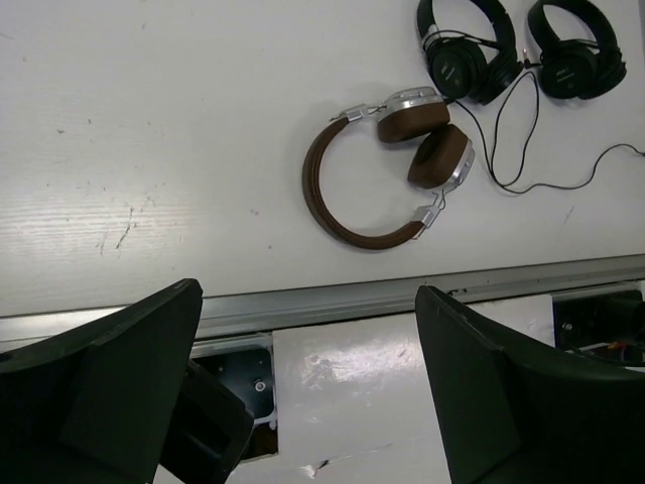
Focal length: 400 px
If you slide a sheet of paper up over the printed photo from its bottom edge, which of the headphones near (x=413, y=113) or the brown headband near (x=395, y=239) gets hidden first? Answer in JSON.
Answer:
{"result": "the brown headband"}
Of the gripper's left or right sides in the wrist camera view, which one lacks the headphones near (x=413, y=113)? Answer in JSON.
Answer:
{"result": "left"}
